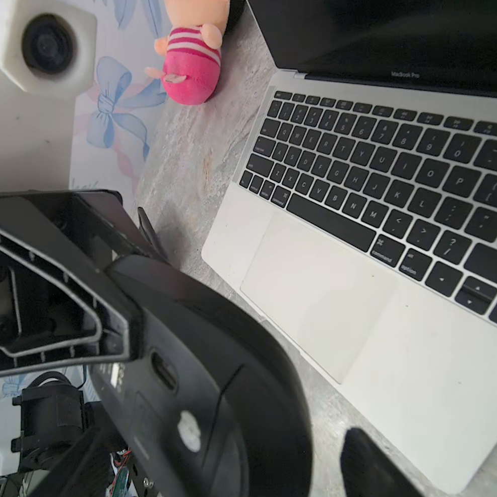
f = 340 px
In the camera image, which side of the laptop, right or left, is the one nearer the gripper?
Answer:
Left
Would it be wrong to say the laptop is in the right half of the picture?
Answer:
No
